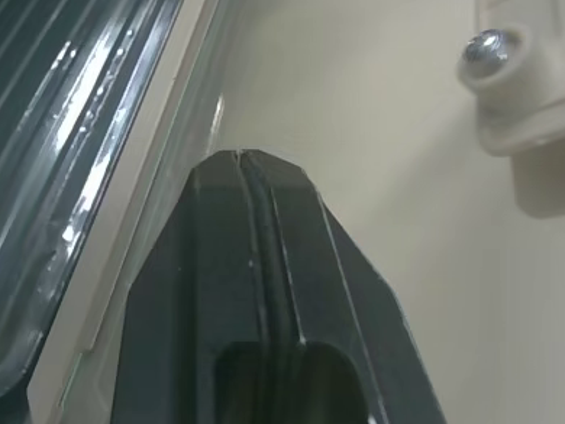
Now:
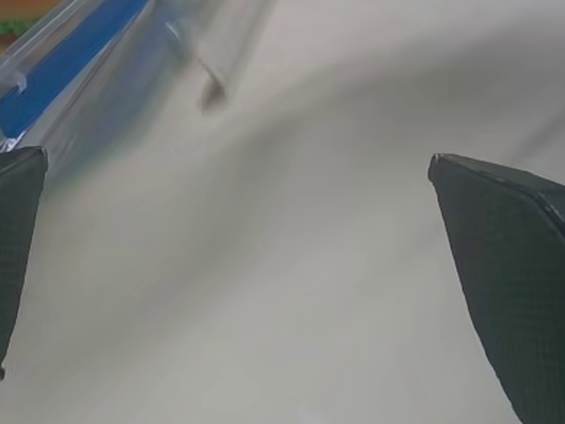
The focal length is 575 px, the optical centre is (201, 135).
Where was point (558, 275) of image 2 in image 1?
on the gripper
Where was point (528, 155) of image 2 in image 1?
out of view
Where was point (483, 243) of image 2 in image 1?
on the gripper
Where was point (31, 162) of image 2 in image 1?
on the gripper
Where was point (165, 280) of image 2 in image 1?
out of view
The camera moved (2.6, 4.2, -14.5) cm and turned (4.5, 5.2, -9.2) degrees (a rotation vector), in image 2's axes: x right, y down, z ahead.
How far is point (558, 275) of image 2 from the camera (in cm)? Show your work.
Same point in image 1: it moves with the camera, so can't triangulate
Depth ≈ 6.7 cm
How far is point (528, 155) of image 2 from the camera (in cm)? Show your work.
Same point in image 1: out of view, so can't triangulate
Depth ≈ 33.4 cm
